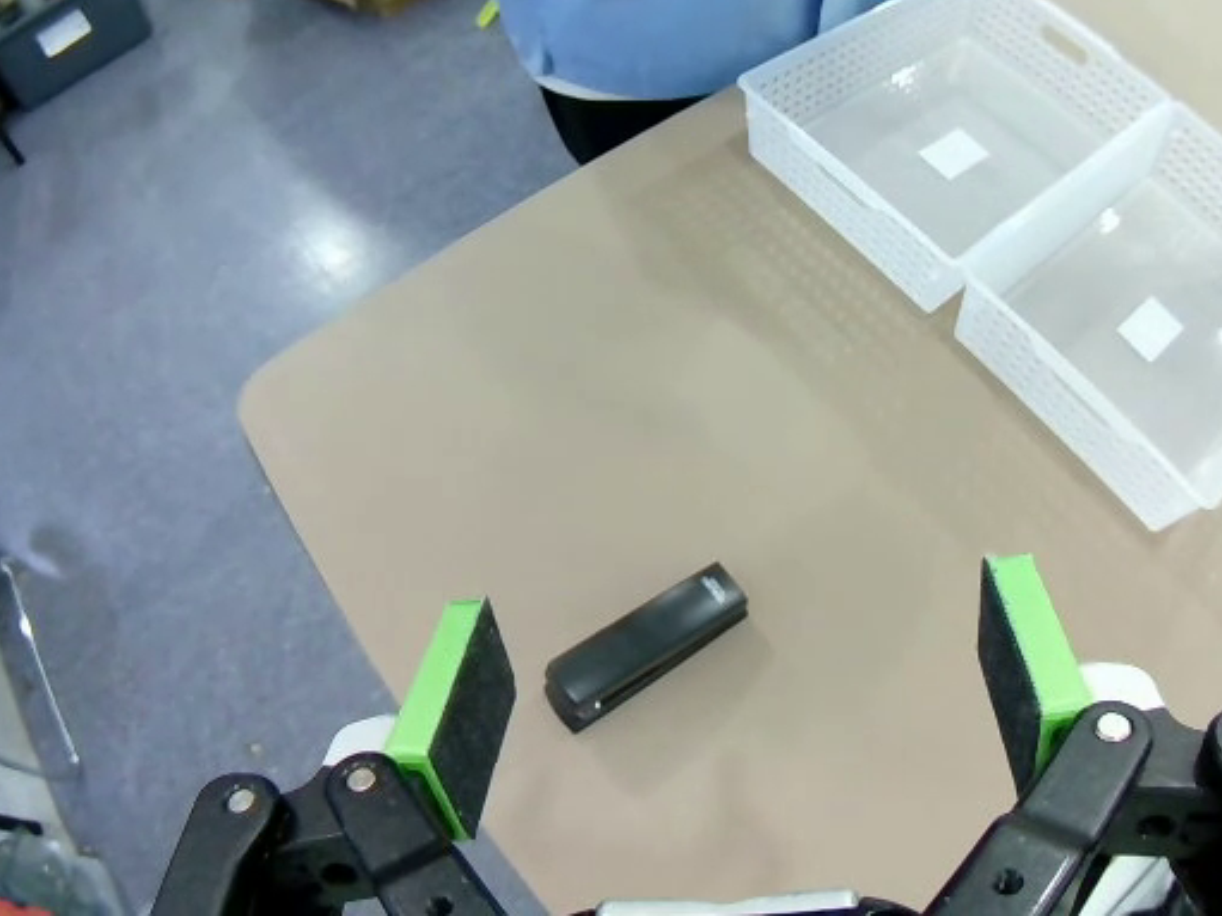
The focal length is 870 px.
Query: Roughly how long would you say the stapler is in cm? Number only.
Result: 11.8
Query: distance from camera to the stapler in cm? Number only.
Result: 43.3
